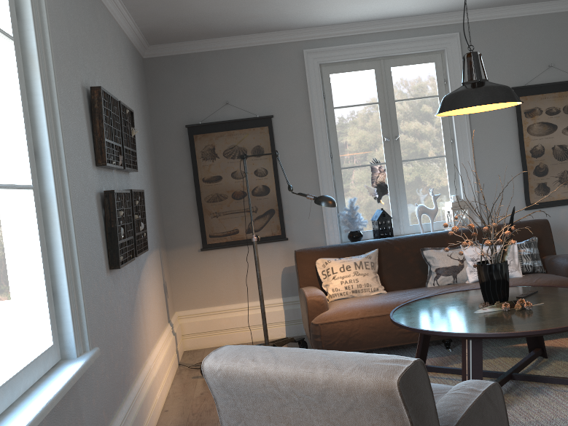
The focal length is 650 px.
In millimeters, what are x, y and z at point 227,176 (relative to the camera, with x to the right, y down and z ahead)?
(-504, -327, 5785)

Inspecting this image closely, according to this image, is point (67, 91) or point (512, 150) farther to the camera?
point (512, 150)

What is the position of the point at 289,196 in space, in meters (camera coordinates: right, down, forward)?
(0.05, -0.15, 5.86)

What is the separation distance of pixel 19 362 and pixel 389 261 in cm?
333

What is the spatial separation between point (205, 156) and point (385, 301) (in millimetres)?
2123

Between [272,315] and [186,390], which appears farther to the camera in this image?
[272,315]

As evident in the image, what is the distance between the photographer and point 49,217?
2510 millimetres

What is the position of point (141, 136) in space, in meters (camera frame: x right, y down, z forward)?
(-1.13, -0.61, 5.10)

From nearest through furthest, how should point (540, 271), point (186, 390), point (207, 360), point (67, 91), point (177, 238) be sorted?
point (207, 360) → point (67, 91) → point (186, 390) → point (540, 271) → point (177, 238)

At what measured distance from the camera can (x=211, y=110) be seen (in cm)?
580

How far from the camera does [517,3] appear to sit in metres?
5.80

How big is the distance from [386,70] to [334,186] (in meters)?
1.17

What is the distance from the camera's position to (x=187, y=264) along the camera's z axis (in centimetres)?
583

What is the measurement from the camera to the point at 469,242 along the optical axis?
3.90 meters

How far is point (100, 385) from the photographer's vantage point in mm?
2908

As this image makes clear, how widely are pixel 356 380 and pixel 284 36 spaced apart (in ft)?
14.5

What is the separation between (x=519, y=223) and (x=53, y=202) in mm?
4085

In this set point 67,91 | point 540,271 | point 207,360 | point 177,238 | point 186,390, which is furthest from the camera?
point 177,238

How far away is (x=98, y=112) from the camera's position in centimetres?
333

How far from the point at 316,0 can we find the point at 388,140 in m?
1.56

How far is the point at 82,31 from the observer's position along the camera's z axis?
11.1ft

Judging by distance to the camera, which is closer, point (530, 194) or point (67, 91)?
point (67, 91)

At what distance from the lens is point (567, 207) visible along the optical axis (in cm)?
603
